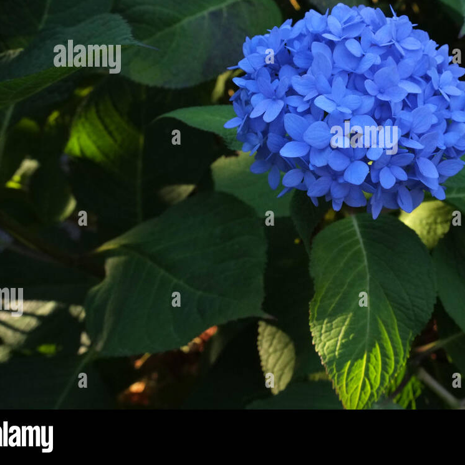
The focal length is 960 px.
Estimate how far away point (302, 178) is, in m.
0.549
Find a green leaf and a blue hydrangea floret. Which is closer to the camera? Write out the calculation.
Green leaf: pixel (386, 311), depth ≈ 58.8 cm
Blue hydrangea floret: pixel (353, 108), depth ≈ 53.0 cm
Compare the depths: 53.0 < 58.8
Answer: blue hydrangea floret
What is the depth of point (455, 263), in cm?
71.8
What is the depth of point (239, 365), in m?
0.778
